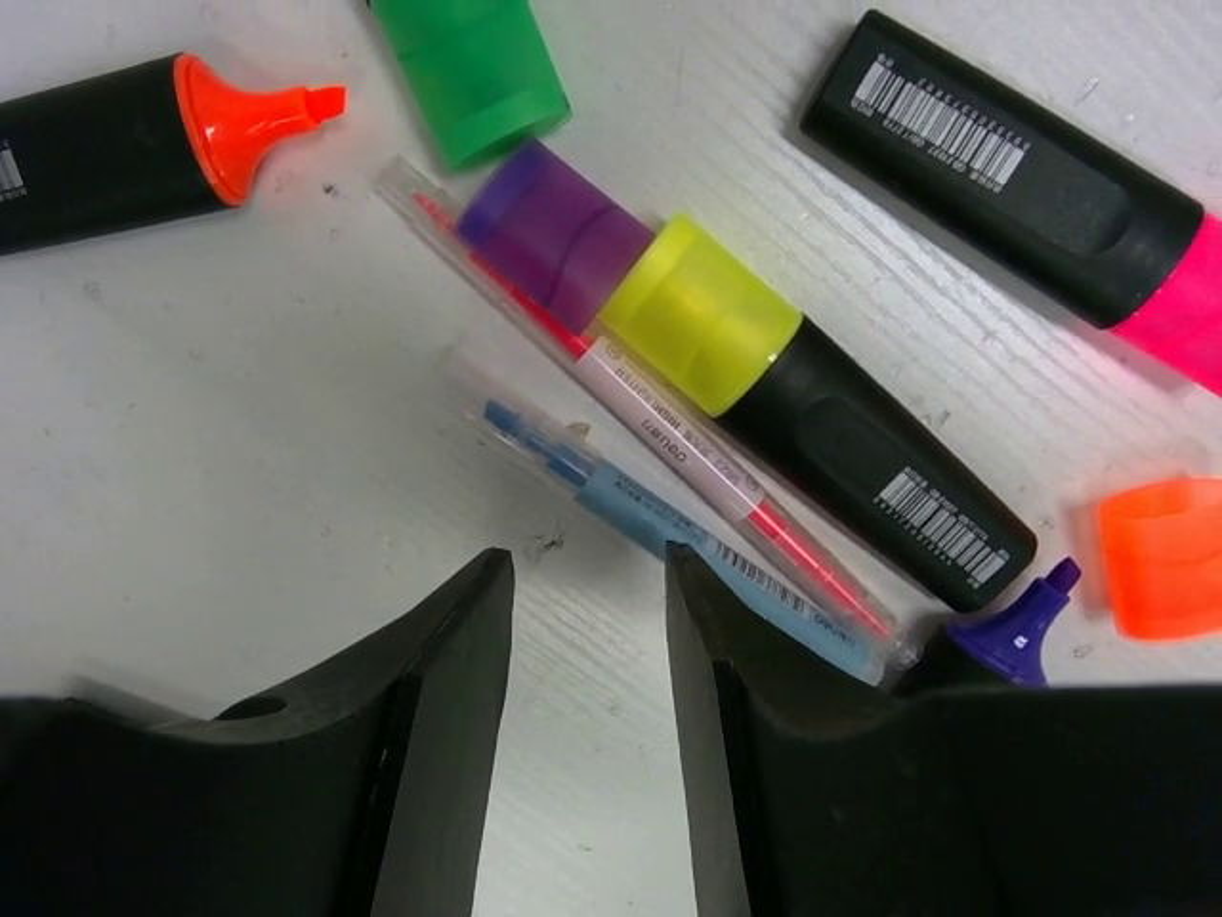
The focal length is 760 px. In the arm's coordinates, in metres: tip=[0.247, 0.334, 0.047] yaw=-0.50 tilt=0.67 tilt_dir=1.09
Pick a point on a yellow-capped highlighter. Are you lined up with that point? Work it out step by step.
Yellow-capped highlighter: pixel (812, 409)
Where the gripper would land, going straight down: (593, 530)
Error right in the image ≈ 0.045 m
Error up in the image ≈ 0.029 m
Image right, in the arm's axes = (cos(yaw), sin(yaw)) = (cos(-0.50), sin(-0.50)) = (0.878, -0.479)
Image up, in the arm's axes = (-sin(yaw), cos(yaw)) = (0.479, 0.878)
Move = error right × image right + error up × image up = 0.045 × (0.878, -0.479) + 0.029 × (0.479, 0.878) = (0.053, 0.004) m
Target = tip + move = (0.247, 0.334) + (0.053, 0.004) = (0.300, 0.338) m
Distance to move = √(0.053² + 0.004²) = 0.053 m
Lined up (within 0.02 m)? 0.053 ≥ 0.02, so no
